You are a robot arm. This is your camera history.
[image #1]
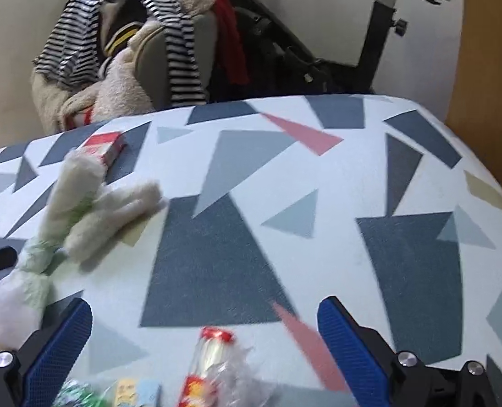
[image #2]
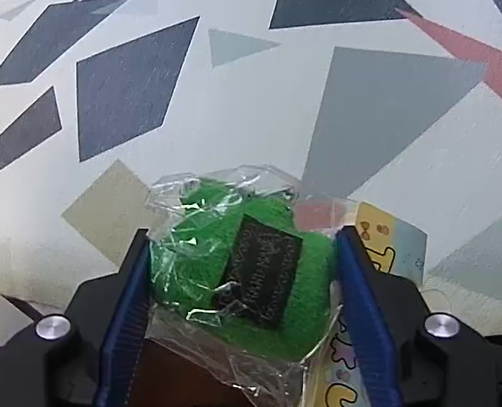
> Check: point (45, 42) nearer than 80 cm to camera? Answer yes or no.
Yes
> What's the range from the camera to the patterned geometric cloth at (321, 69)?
29.3 cm
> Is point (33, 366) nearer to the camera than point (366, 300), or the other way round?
Point (33, 366)
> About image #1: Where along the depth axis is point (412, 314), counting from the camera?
17.9 cm
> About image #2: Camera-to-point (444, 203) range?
21.5 cm
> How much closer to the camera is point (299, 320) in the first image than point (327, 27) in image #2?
13.6 cm
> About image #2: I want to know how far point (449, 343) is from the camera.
7.4 cm
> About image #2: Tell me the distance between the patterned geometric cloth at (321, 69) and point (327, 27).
5.3 cm
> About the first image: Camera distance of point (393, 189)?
27.3 cm
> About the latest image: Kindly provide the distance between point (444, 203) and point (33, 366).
19.9 cm
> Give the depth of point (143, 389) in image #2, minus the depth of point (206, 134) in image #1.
5.9 cm
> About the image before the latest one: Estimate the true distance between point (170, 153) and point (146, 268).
17.1 cm
